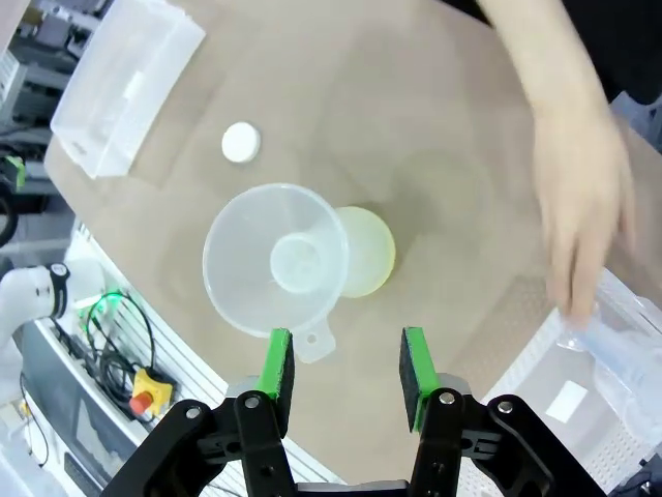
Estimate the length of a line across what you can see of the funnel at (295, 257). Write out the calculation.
Real size ≈ 9.4 cm
Edges: (257, 336), (324, 200)
Apparent size = √((324 - 257)² + (336 - 200)²) = 152 px
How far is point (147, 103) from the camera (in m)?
0.490
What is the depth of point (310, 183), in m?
0.451
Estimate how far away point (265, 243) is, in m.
0.277
